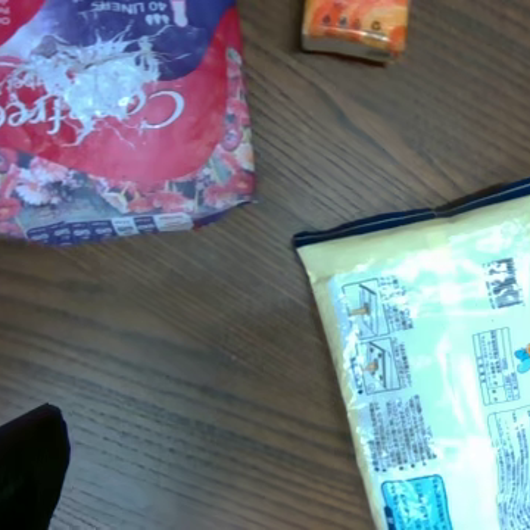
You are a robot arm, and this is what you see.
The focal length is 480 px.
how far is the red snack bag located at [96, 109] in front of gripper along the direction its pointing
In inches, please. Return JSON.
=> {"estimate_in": 5.4}
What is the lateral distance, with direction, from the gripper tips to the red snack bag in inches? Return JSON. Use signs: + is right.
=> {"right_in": -3.5}
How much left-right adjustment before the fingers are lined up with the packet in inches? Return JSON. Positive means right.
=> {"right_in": 3.1}
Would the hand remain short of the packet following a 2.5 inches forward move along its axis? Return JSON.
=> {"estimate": true}
